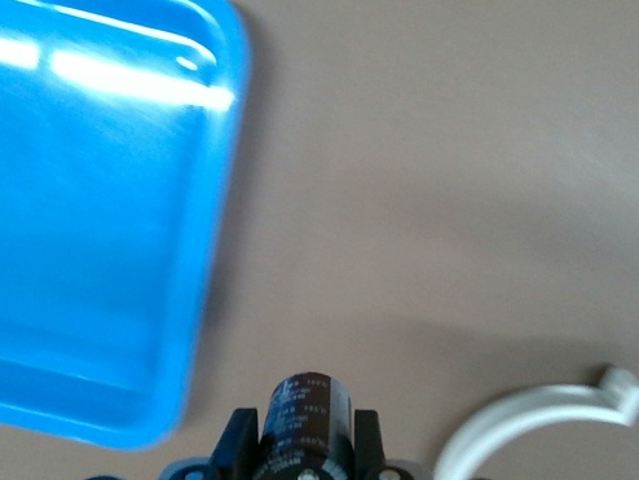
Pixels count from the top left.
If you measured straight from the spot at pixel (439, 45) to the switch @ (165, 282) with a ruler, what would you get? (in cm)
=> No switch in view, so I can't say.
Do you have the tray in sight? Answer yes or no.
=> Yes
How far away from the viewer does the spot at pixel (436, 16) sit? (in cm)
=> 26.8 centimetres
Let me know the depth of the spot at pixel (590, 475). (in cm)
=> 31.5 centimetres
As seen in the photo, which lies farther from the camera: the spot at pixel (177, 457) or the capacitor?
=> The spot at pixel (177, 457)
